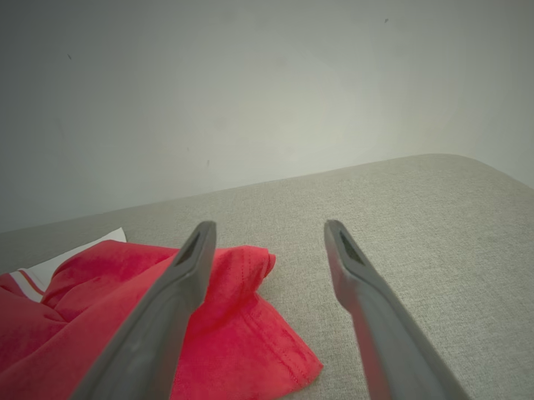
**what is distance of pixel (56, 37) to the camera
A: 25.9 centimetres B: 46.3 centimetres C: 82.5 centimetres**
B

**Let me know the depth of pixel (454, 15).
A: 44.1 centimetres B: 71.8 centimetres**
A

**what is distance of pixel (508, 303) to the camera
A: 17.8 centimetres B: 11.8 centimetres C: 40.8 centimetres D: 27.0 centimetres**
A

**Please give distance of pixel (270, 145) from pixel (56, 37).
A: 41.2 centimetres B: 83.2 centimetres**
A

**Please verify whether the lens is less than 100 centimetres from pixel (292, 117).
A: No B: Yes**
B

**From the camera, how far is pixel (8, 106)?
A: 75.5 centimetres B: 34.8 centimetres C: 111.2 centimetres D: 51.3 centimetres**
D

